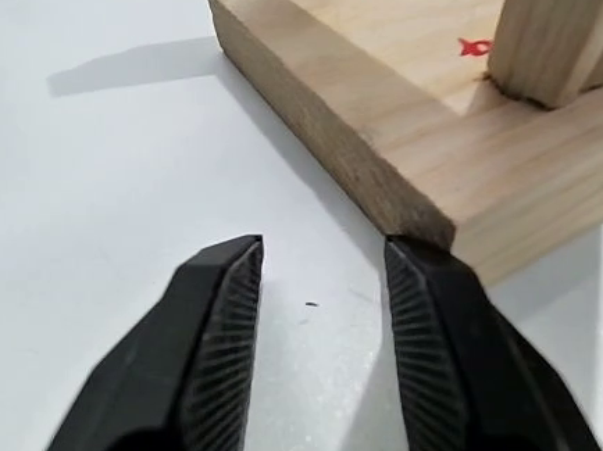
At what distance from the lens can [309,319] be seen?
0.102 metres

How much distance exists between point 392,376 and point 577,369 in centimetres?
3.9

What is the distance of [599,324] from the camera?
0.091 meters

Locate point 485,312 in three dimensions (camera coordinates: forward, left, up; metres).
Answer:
(0.063, -0.029, -0.014)

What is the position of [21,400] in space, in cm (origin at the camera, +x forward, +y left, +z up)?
(10.3, 6.6, -4.2)

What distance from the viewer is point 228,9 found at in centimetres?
16.7

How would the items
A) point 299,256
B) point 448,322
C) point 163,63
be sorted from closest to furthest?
point 448,322 → point 299,256 → point 163,63

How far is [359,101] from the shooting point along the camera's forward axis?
0.113 metres

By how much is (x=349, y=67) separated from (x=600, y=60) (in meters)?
0.064

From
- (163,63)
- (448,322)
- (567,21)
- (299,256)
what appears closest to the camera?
(448,322)

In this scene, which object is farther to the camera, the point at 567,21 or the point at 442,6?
the point at 442,6

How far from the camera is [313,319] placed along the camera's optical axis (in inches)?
4.01

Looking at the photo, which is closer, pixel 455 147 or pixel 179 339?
pixel 179 339

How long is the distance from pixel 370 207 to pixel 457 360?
0.062 metres

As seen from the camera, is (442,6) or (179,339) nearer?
(179,339)

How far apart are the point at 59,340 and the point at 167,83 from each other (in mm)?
121

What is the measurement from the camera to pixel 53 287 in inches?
4.85

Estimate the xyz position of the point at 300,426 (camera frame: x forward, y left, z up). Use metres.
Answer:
(0.086, 0.000, -0.042)

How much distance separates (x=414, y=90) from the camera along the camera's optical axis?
0.371ft

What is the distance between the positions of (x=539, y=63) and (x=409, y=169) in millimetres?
39

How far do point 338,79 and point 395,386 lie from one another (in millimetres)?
85

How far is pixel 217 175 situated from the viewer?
14.6 cm

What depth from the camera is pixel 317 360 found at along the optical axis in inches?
3.74
